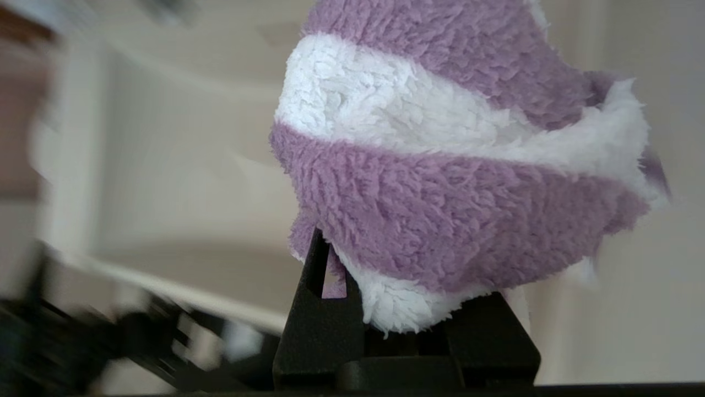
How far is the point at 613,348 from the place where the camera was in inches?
11.20

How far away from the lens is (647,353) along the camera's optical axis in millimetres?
274

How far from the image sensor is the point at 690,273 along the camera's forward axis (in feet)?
0.87

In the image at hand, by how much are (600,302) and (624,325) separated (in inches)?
0.90

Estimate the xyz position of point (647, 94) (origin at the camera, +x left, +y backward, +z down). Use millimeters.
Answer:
(-237, -280, -85)

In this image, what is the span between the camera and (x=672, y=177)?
0.885ft

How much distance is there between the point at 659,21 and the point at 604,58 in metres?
0.04

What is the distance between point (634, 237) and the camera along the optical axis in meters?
0.28

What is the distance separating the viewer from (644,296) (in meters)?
0.28

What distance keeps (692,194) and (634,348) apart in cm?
12.7

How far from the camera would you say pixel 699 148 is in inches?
10.31

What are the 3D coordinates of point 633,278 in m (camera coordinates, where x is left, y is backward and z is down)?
(-0.226, -0.281, 0.063)

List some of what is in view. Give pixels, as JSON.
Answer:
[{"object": "towel", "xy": [440, 181]}]

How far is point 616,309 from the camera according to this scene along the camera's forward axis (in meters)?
0.28

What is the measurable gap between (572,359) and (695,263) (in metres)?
0.12
